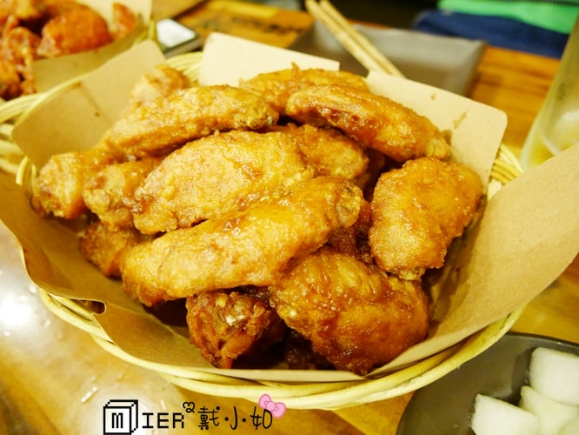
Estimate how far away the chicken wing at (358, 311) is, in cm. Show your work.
Edge pixels: (273, 286), (419, 342)
Physical size: about 6.6 cm
Size in the image = sqrt((419 - 273)^2 + (342 - 286)^2) = 156 px
Focal length: about 400 px
Distance from the camera = focal length * physical size / size in the image = 400 * 6.6 / 156 = 16.9 cm
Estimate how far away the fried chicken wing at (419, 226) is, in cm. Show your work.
Edge pixels: (419, 158), (419, 277)
Physical size: about 6.2 cm
Size in the image = 277 - 158 = 119 px
Distance from the camera = focal length * physical size / size in the image = 400 * 6.2 / 119 = 20.8 cm
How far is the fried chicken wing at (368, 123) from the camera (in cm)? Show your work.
Edge pixels: (297, 91), (450, 155)
Physical size: about 9.7 cm
Size in the image = sqrt((450 - 297)^2 + (155 - 91)^2) = 166 px
Distance from the camera = focal length * physical size / size in the image = 400 * 9.7 / 166 = 23.4 cm
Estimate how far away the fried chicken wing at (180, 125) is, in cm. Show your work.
Edge pixels: (104, 144), (269, 104)
Physical size: about 9.2 cm
Size in the image = sqrt((269 - 104)^2 + (144 - 104)^2) = 170 px
Distance from the camera = focal length * physical size / size in the image = 400 * 9.2 / 170 = 21.6 cm
